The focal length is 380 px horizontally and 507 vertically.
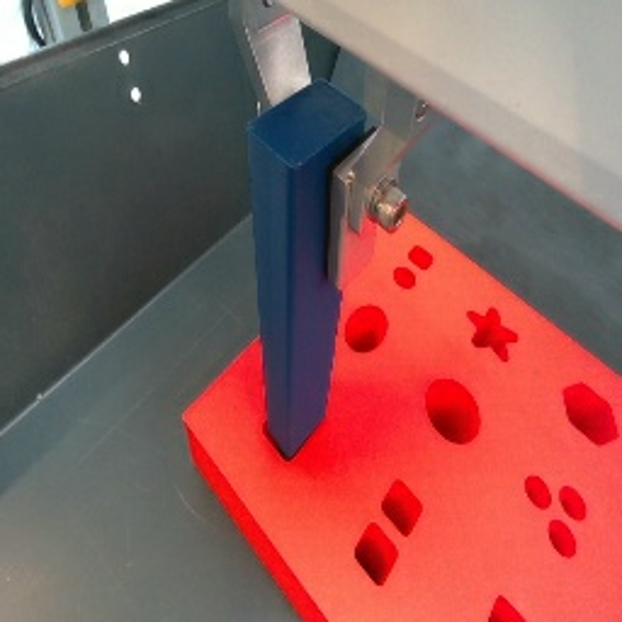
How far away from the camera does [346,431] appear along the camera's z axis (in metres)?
0.226

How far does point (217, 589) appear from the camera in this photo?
0.732 feet

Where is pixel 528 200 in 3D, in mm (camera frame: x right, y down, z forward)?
(205, -76, 343)

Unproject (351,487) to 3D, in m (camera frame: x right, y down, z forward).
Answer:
(0.026, 0.073, 0.210)

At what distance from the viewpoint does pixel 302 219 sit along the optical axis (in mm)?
115

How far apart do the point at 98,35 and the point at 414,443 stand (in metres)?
0.280

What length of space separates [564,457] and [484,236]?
17.7 cm

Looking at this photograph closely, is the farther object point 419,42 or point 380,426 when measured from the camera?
point 380,426

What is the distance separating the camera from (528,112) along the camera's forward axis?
65 millimetres

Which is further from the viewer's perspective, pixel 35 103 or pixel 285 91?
pixel 35 103

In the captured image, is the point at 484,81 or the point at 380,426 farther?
the point at 380,426

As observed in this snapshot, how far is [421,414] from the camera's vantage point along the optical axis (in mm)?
237

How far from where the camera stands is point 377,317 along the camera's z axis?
0.923ft

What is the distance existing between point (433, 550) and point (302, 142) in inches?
6.80

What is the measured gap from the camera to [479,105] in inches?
2.77

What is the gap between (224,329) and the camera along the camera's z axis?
315mm

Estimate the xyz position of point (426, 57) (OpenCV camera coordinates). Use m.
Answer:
(0.024, -0.037, 0.073)

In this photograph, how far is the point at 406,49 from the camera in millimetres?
75

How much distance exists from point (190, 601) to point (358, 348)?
0.169 meters

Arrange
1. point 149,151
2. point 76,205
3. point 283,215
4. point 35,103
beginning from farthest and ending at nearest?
point 149,151 → point 76,205 → point 35,103 → point 283,215

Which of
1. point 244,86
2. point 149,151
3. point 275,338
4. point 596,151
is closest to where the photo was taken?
point 596,151

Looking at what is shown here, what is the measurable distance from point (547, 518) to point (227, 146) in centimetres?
31.7
